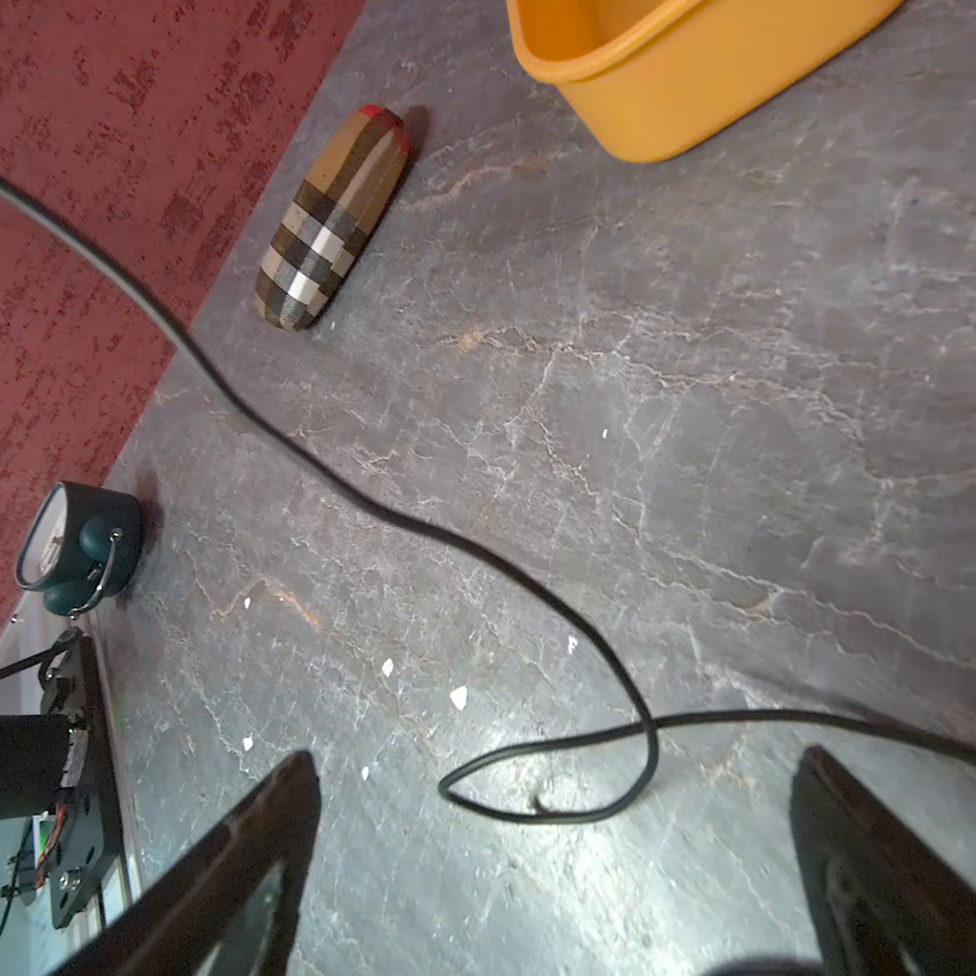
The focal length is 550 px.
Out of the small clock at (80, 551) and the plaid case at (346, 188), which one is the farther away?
The small clock
